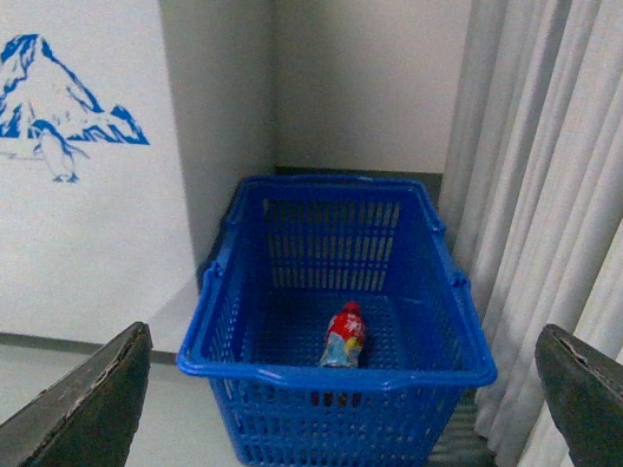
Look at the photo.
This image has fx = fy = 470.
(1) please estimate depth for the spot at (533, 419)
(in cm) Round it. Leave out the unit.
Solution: 59
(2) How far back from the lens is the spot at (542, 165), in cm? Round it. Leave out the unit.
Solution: 54
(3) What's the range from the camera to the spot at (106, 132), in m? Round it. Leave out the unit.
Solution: 0.53
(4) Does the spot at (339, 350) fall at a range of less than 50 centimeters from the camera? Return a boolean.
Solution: False
